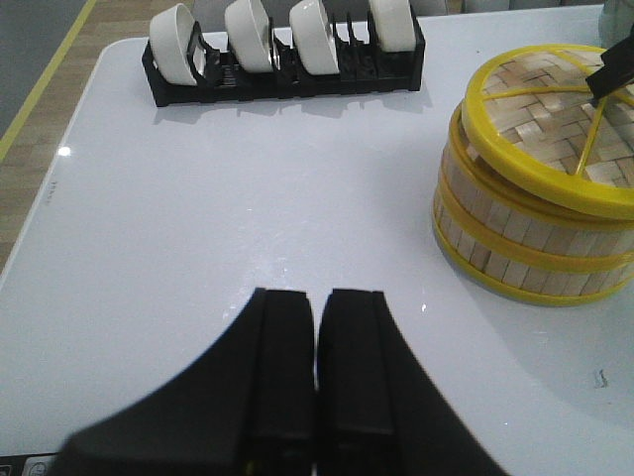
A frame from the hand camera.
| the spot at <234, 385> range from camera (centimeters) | 7.6 |
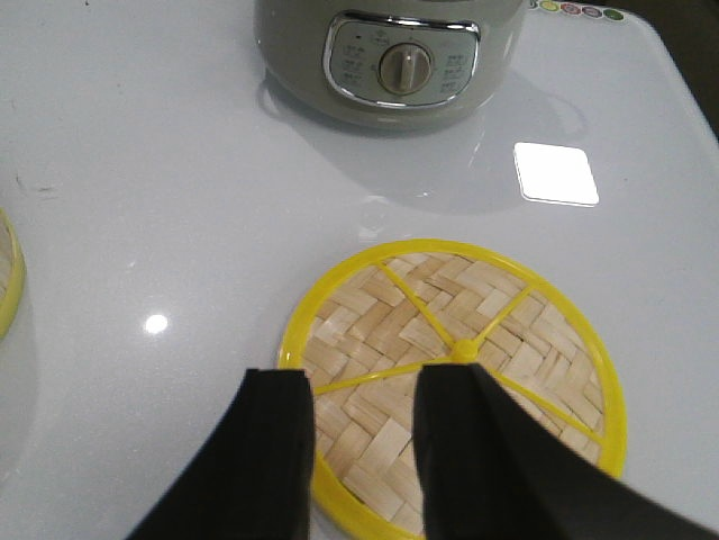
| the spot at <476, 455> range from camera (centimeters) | 8.4 |
